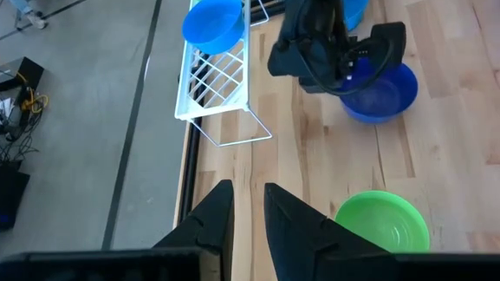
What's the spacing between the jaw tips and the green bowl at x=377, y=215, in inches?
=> Roughly 15.8 in.
